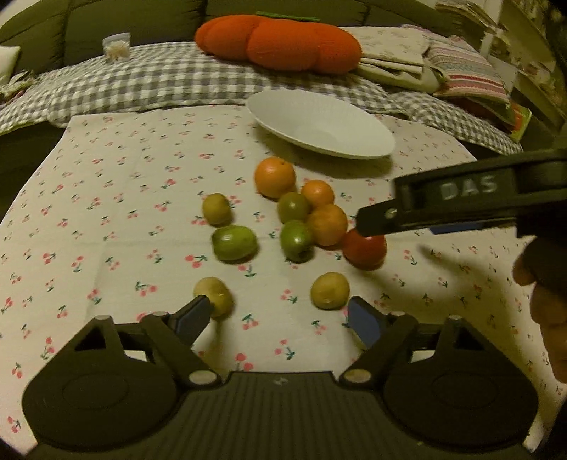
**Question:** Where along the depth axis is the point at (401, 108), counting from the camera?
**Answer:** 44.3 cm.

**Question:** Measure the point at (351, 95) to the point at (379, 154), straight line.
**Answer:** 22.6 cm.

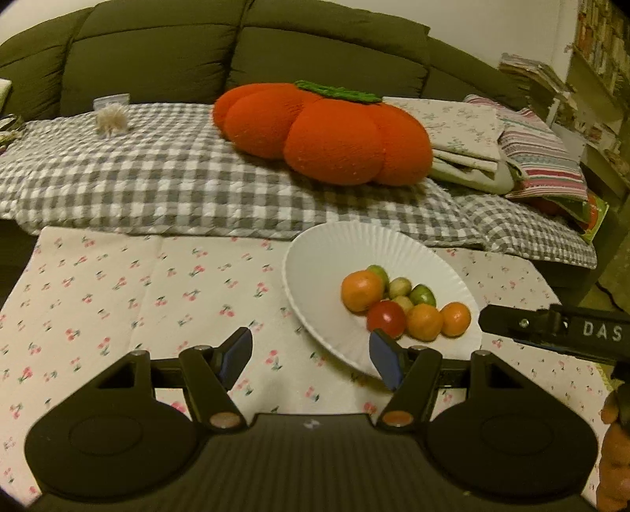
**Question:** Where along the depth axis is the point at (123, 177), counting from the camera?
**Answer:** 30.0 cm.

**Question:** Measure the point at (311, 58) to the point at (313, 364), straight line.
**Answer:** 78.4 cm.

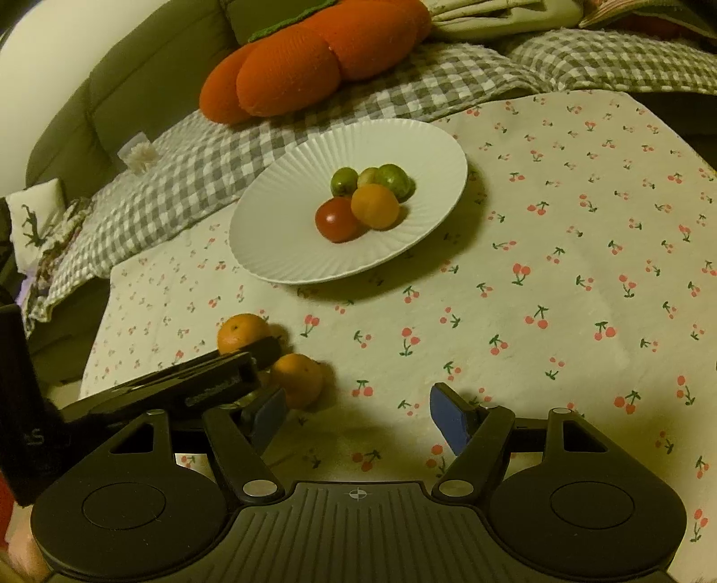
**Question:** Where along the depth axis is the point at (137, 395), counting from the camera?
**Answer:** 12.1 cm.

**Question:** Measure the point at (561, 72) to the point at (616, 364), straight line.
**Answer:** 35.7 cm.

